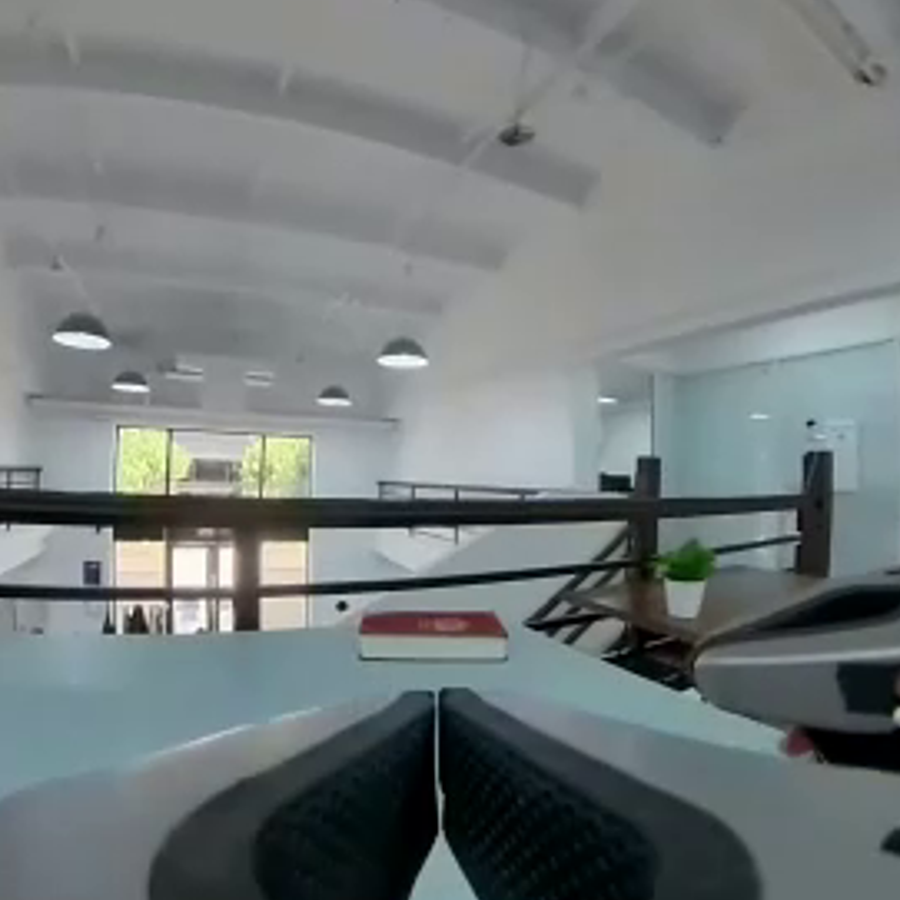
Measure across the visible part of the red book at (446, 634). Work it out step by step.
Physical span ≈ 28.1 cm
Opposite edges: (360, 634), (506, 634)
Span in pixels = 506 - 360 = 146 px
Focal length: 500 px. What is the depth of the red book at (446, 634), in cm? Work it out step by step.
Distance from the camera = focal length * physical span / span in pixels = 500 * 28.1 / 146 = 96.2 cm
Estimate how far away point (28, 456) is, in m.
5.795
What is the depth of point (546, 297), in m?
5.357
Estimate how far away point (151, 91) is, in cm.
285.2
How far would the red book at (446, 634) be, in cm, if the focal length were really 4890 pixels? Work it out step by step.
Distance from the camera = focal length * physical span / span in pixels = 4890 * 28.1 / 146 = 941.2 cm
